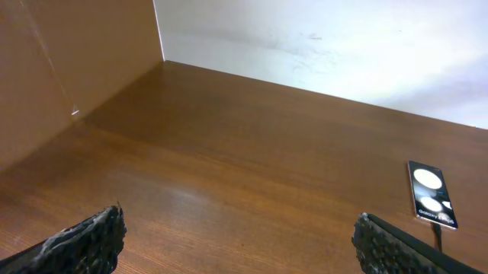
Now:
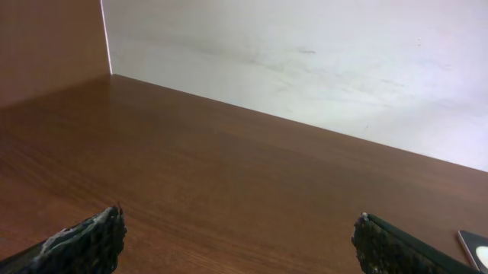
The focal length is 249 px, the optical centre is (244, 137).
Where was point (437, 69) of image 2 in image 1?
[414, 48]
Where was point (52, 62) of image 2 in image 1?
[131, 60]
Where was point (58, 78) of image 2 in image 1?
[135, 71]
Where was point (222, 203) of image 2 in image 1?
[263, 151]
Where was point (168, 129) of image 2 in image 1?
[219, 104]
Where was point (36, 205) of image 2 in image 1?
[165, 156]
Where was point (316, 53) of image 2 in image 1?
[322, 39]
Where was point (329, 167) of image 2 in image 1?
[331, 125]
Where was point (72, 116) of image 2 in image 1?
[155, 100]
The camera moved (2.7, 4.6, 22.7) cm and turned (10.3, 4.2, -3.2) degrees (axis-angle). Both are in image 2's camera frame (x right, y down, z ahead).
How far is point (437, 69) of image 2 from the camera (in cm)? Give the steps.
In image 1: (414, 48)
Lens distortion: small
Corrected for the turn = (414, 48) rotated by (-10.3, -4.2, 3.2) degrees = (385, 107)
Disparity in x = 385 − 437 = -52 px
Pixels from centre = 385 − 244 = 141 px
Depth = (focal length × move right − pixels from centre × move ahead) / disparity = (249 × 2.7 − 141 × 22.7) / (-52) = (672.3 − 3200.7) / (-52) = -2528.4 / (-52) = 48.6 cm
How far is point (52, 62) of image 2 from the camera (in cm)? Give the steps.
In image 1: (131, 60)
Lens distortion: small
Corrected for the turn = (131, 60) rotated by (-10.3, -4.2, 3.2) degrees = (117, 99)
Disparity in x = 117 − 52 = 65 px
Pixels from centre = 117 − 244 = -127 px
Depth = (focal length × move right − pixels from centre × move ahead) / disparity = (249 × 2.7 − (-127) × 22.7) / 65 = (672.3 − (-2882.9)) / 65 = 3555.2 / 65 = 54.7 cm
